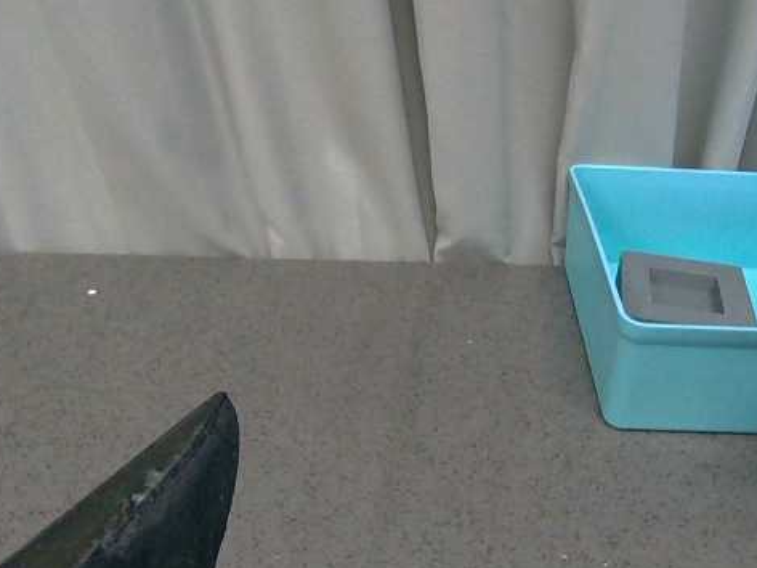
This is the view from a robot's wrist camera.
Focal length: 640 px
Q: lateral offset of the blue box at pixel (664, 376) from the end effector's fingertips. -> 14 centimetres to the right.
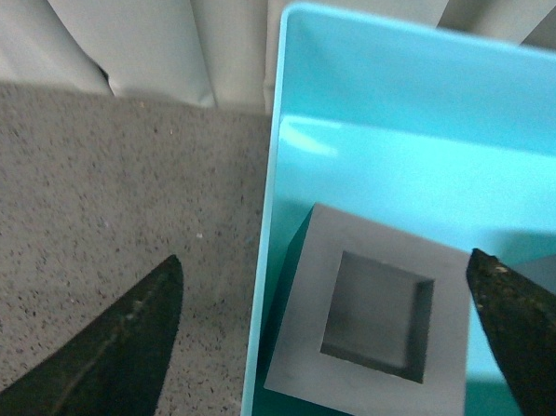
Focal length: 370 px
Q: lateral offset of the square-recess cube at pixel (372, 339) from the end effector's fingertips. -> 3 centimetres to the right.
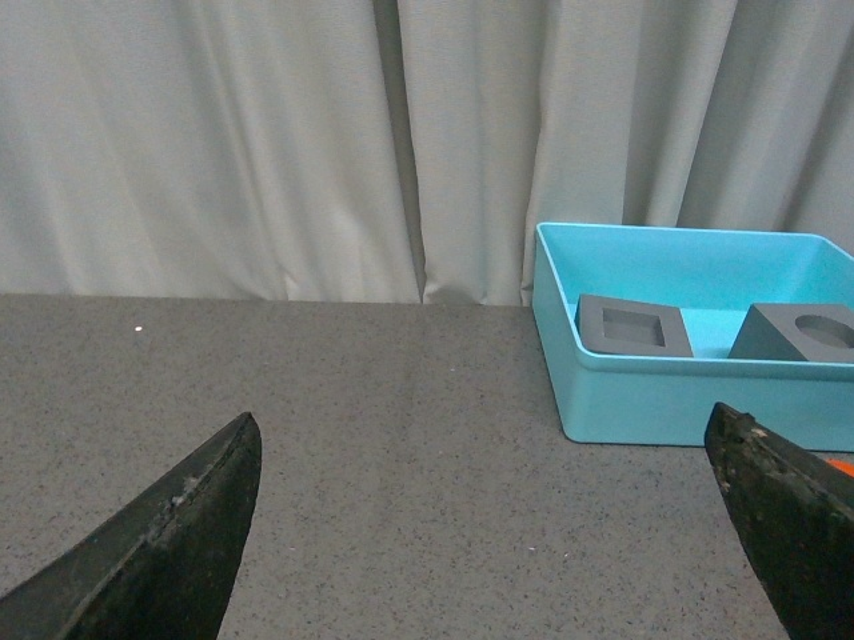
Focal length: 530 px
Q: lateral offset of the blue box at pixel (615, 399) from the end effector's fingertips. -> 14 centimetres to the right.
